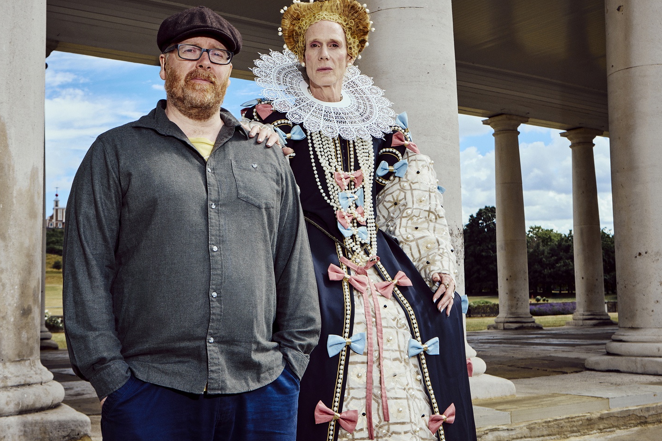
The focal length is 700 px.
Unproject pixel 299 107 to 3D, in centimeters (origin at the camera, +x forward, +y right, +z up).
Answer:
(307, -14, 49)

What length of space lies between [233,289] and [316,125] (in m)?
1.23

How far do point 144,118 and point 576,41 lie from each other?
1563 centimetres

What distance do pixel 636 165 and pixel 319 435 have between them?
621cm

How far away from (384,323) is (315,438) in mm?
499

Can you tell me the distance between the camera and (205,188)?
2033 millimetres

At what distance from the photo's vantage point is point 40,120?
3.99 metres

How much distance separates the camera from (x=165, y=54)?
216 centimetres

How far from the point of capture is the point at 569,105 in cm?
1928

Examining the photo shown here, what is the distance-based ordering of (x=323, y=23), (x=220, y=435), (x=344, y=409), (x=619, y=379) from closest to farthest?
1. (x=220, y=435)
2. (x=344, y=409)
3. (x=323, y=23)
4. (x=619, y=379)

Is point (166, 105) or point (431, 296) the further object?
point (431, 296)

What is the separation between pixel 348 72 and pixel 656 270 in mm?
5442

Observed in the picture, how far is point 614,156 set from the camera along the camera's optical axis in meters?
7.96

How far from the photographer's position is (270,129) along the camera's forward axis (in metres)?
2.39

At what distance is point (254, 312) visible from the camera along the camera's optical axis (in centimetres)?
200

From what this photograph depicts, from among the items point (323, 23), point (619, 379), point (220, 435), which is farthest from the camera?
point (619, 379)

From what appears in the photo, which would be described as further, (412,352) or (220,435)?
(412,352)

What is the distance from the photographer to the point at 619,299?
25.6 ft

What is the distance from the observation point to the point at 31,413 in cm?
373

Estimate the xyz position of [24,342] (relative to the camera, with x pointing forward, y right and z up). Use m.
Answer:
(3.85, -1.69, -0.67)

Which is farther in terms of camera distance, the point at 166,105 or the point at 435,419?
the point at 435,419

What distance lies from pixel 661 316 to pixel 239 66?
33.1 ft

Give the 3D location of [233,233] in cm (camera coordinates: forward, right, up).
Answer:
(203, -28, -4)
